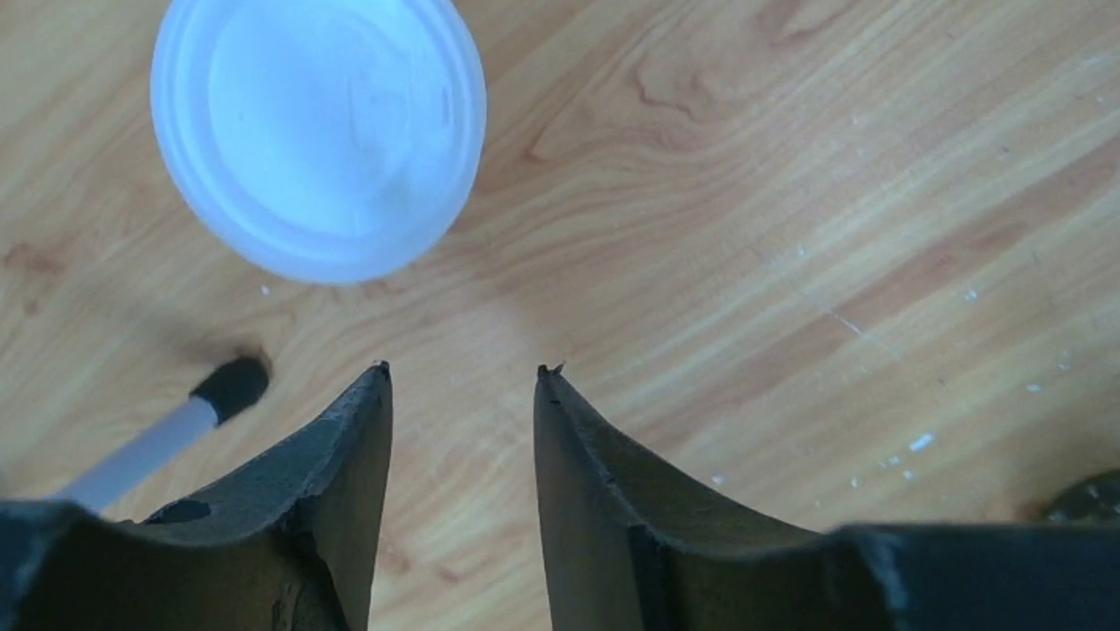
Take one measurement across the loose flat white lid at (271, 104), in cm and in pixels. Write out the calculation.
Real size ≈ 9.3 cm
Opposite edges: (150, 104), (487, 104)
Size in pixels = 487 - 150 = 337 px
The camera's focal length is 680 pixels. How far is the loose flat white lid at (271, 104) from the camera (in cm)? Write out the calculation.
Distance from the camera = focal length * real size / size in pixels = 680 * 9.3 / 337 = 18.8 cm
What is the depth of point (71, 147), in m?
0.250
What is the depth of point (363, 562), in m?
0.103
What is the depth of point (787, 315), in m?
0.230
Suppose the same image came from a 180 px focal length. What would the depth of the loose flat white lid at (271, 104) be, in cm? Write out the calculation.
Distance from the camera = focal length * real size / size in pixels = 180 * 9.3 / 337 = 5.0 cm
